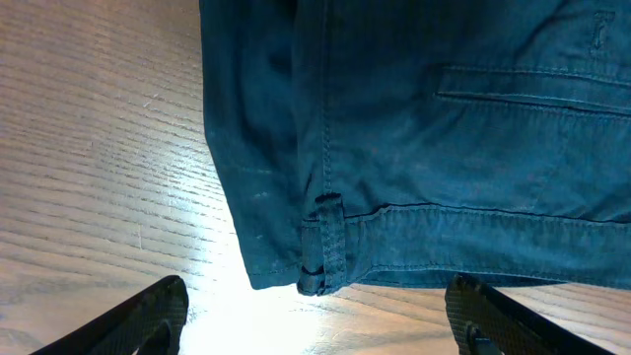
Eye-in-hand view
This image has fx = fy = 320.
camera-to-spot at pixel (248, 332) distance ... 8 inches
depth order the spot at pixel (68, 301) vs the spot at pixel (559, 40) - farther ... the spot at pixel (68, 301)
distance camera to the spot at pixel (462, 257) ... 7 inches
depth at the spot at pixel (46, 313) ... 7 inches
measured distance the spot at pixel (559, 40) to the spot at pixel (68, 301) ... 11 inches
